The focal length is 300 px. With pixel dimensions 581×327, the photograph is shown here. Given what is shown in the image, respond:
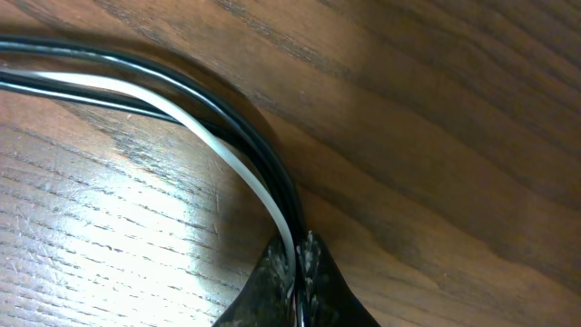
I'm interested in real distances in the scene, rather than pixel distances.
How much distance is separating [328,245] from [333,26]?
0.069 m

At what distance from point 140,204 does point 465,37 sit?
11.4cm

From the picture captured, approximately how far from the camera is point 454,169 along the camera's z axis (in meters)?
0.098

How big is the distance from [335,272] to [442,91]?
65 millimetres

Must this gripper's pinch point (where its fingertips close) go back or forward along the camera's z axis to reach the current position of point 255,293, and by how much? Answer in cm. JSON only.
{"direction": "back", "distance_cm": 3.0}

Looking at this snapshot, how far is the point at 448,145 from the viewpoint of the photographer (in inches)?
3.81

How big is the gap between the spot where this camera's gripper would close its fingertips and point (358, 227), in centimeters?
2.7

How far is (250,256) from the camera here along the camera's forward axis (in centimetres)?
9.8

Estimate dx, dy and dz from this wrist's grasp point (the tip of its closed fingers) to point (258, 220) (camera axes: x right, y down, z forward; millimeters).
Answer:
(-9, -16, 1)

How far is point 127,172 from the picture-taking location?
3.53 inches

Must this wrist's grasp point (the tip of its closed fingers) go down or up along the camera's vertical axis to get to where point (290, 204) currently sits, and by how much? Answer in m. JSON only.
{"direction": "up", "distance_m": 0.022}

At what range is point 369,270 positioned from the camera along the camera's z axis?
0.335 feet

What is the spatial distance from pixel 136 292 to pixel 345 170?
80mm

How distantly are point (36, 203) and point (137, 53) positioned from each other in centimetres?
5.5

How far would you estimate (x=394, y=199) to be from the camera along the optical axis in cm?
9.8

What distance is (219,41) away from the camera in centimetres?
8.5

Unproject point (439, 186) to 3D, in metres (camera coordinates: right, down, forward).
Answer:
(0.051, 0.008, 0.099)

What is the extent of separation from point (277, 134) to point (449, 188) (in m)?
0.061

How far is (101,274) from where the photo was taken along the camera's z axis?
3.71 inches

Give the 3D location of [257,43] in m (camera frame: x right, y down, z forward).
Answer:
(-0.009, -0.035, 0.086)

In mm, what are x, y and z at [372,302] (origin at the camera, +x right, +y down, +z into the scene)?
(30, 50, 104)

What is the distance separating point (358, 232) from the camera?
99 mm
